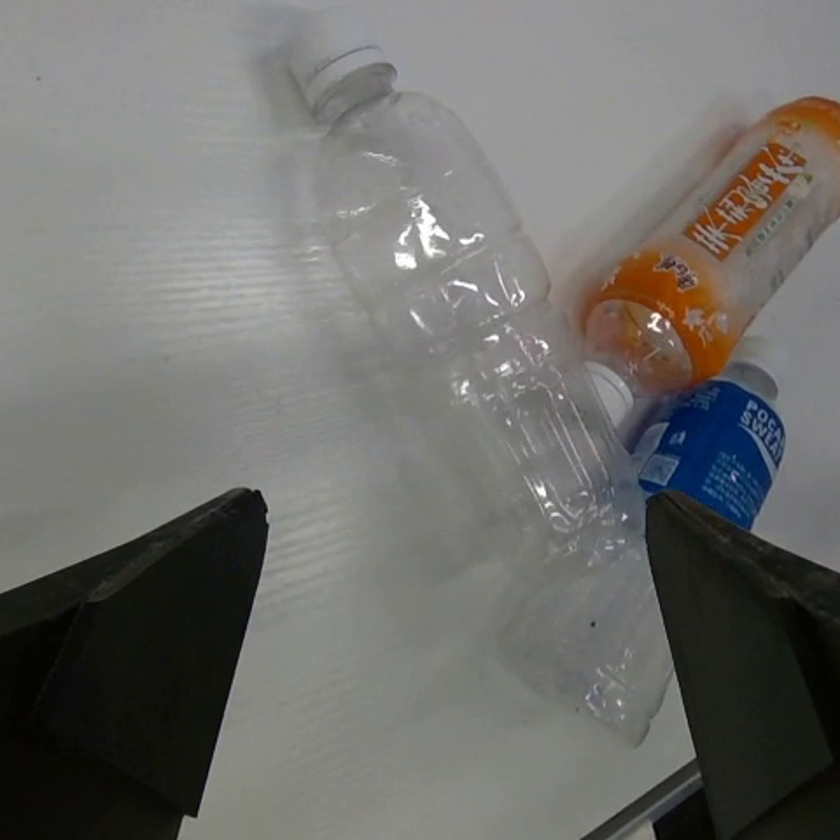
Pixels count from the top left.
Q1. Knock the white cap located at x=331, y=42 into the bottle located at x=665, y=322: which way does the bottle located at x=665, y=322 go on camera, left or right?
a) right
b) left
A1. a

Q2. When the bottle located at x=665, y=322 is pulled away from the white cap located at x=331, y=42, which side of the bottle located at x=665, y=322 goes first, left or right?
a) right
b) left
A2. a

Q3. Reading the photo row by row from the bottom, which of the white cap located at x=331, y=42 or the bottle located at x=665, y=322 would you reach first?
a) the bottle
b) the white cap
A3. a

